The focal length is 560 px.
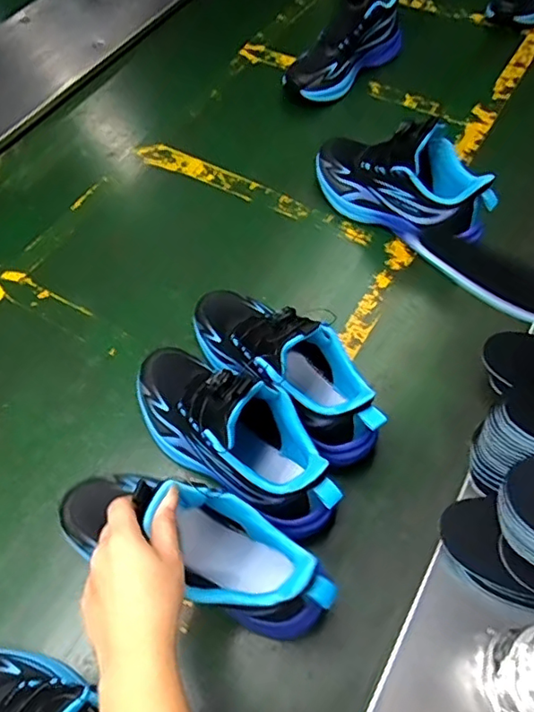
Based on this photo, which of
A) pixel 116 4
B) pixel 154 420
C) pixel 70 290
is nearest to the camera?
pixel 154 420

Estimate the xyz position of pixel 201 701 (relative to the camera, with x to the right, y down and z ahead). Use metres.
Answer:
(-0.054, 0.285, 0.462)

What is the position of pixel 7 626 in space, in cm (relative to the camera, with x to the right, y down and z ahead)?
(-23.3, 24.2, 50.1)

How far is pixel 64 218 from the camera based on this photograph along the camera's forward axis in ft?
2.541

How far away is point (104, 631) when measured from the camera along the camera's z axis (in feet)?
1.093

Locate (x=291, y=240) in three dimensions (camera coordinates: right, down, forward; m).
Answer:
(0.033, -0.154, 0.746)

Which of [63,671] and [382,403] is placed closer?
[63,671]

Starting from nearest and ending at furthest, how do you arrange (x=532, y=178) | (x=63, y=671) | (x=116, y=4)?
(x=63, y=671)
(x=532, y=178)
(x=116, y=4)

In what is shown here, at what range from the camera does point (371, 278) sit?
70.7cm

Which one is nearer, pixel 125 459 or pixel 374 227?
pixel 125 459

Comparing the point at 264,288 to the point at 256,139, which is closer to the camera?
the point at 264,288

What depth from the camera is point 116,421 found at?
0.608 metres

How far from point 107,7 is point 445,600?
3.742 ft

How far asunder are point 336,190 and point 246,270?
167 mm

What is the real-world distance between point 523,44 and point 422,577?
90.2cm

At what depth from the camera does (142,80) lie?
908mm

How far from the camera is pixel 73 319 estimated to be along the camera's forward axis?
67.9 cm

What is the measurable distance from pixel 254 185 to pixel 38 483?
48.7cm

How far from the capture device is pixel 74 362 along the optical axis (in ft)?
2.121

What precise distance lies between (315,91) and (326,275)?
1.062 feet

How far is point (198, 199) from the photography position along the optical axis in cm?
78.7

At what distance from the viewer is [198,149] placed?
0.860 m

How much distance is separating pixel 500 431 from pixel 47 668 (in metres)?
0.426
